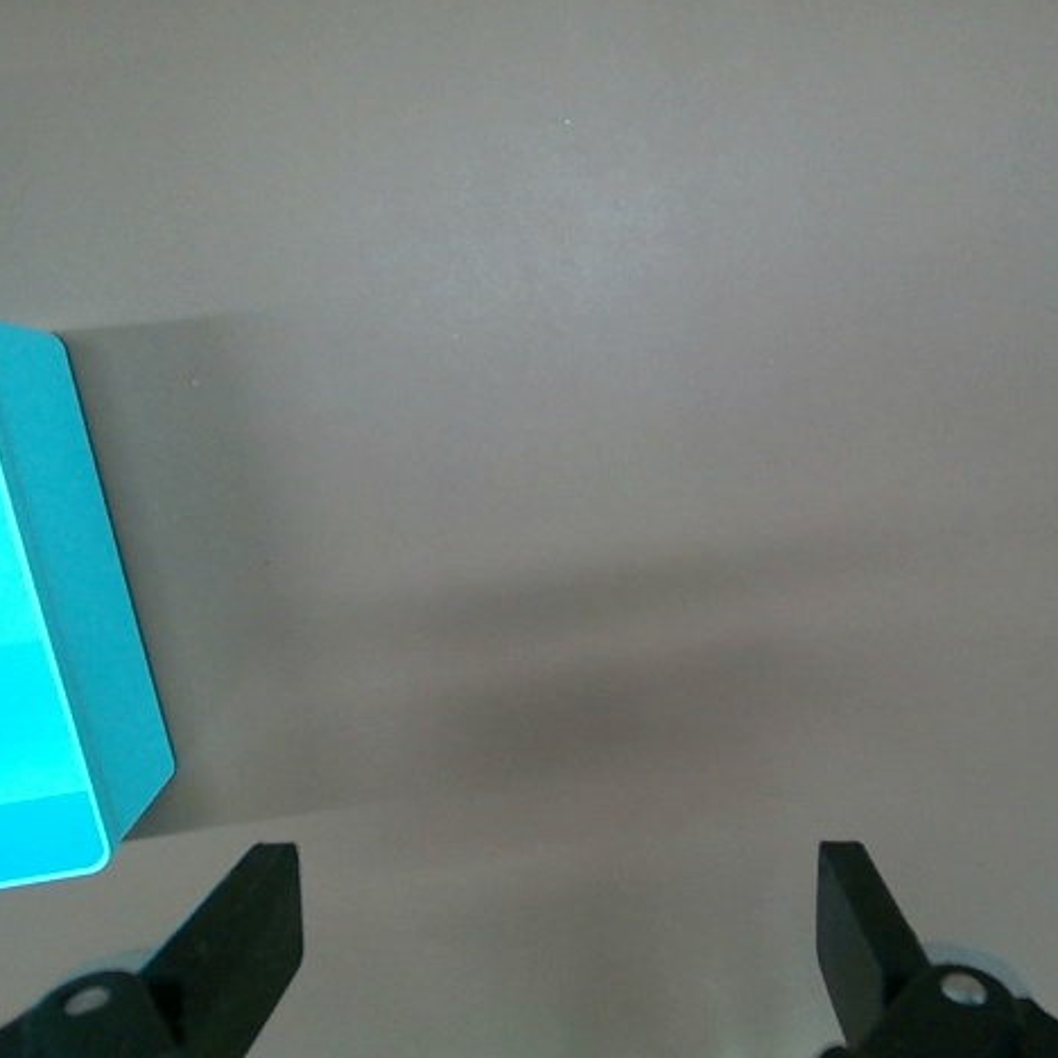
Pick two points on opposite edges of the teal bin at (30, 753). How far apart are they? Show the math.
Real span: about 31.7 cm
Edge pixels: (30, 331), (30, 880)
Span in the image = 880 - 331 = 549 px
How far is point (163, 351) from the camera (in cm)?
54.2
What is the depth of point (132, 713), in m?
0.545
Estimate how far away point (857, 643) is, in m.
0.586
